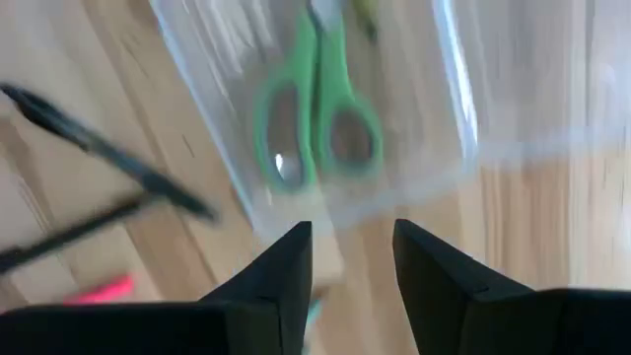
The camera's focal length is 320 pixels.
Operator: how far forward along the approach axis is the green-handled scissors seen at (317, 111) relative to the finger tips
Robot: 8.9 centimeters
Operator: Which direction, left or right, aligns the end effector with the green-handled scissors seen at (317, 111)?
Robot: Left
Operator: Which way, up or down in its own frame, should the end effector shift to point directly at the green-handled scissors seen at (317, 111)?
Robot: Up
